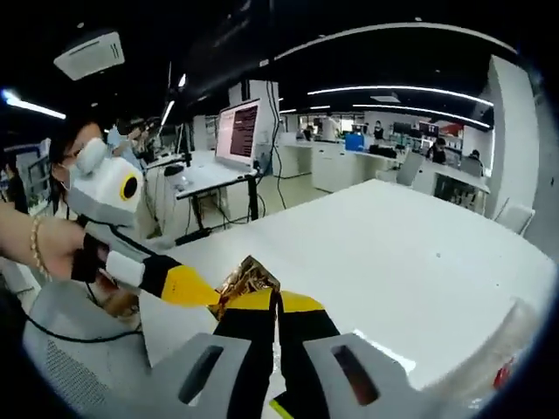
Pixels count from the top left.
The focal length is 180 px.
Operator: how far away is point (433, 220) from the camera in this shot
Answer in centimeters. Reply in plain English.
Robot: Seen from the camera, point (433, 220) lies at a depth of 49.4 cm.
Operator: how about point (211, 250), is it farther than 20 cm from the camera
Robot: Yes
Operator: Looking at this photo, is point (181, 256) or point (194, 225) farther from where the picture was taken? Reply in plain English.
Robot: Of point (181, 256) and point (194, 225), the more remote from the camera is point (194, 225).
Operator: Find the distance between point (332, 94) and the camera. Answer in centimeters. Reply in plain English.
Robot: Along the camera's viewing axis, point (332, 94) is 459.0 cm out.
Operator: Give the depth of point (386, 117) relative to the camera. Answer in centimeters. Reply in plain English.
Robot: Measured from the camera, point (386, 117) is 452.7 cm away.
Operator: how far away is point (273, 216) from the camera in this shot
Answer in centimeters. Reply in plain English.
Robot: Point (273, 216) is at a depth of 58.5 cm.
